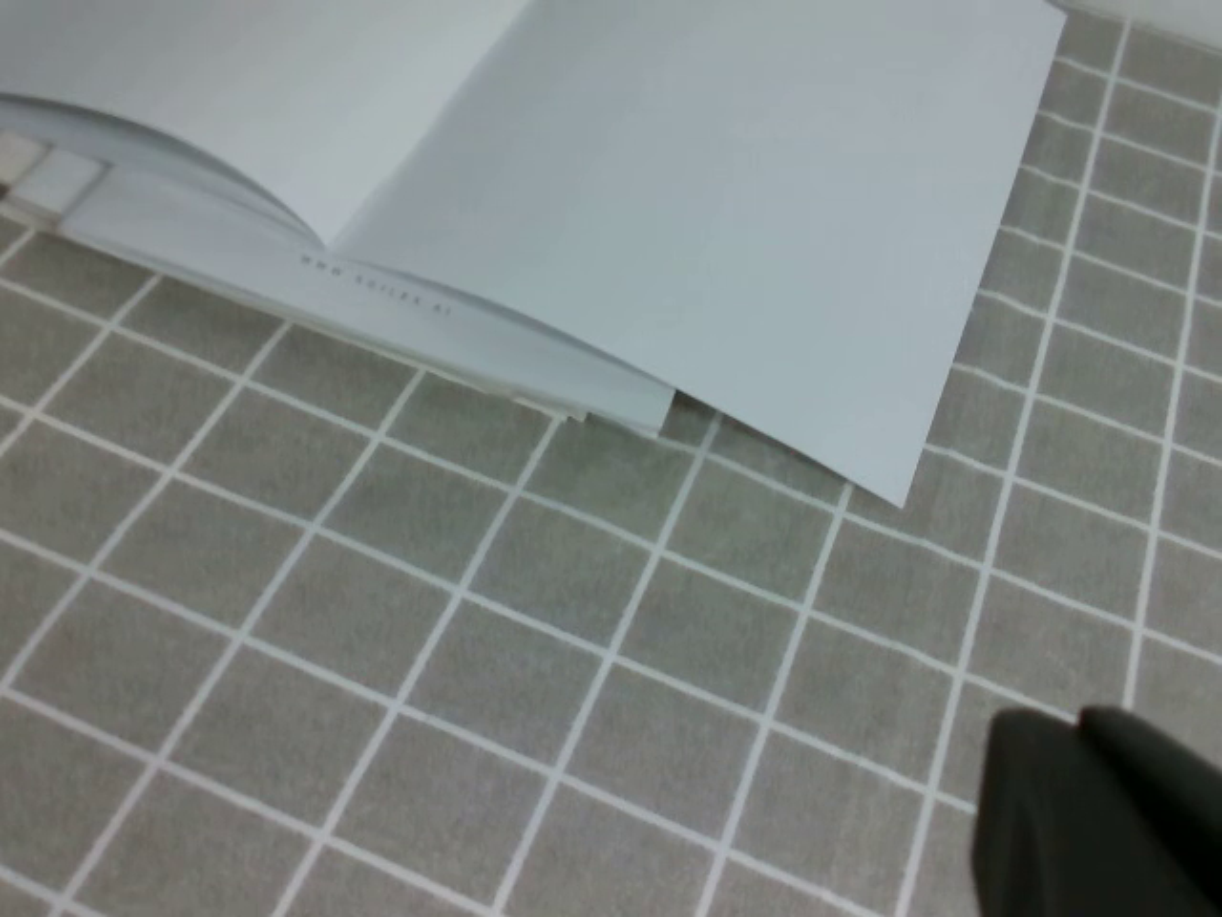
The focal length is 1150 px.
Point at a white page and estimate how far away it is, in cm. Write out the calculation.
Pixel: (745, 195)
Opposite edges: (505, 41), (985, 259)
Size in pixels = √((985 - 505)² + (259 - 41)²) = 527 px
True size ≈ 20.3 cm
Distance = focal length × true size / size in pixels = 1150 × 20.3 / 527 = 44.3 cm
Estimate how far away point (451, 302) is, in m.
0.385
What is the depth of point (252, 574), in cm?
33.7
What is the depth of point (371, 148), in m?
0.414
